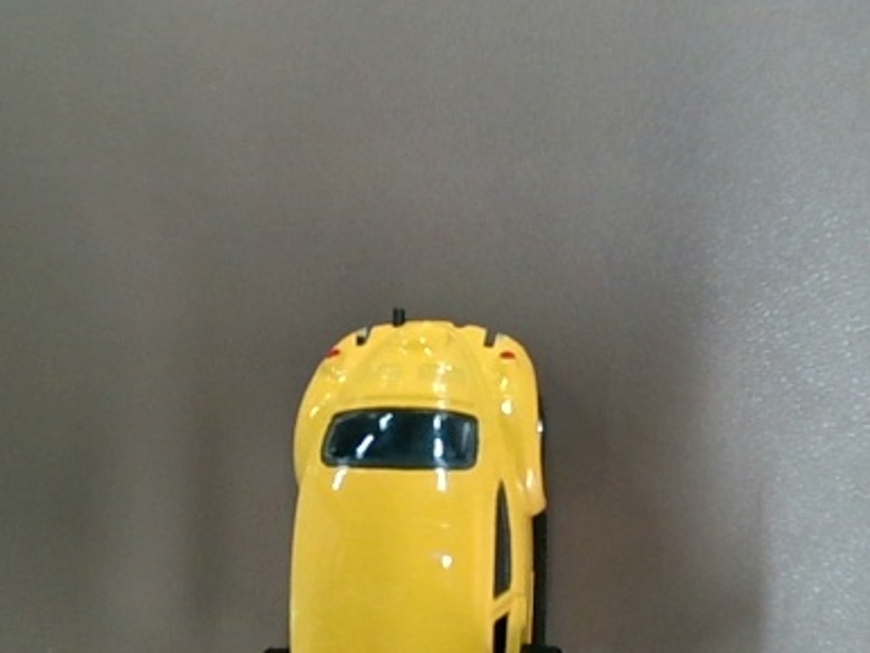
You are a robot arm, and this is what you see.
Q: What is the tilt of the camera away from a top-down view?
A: 13 deg.
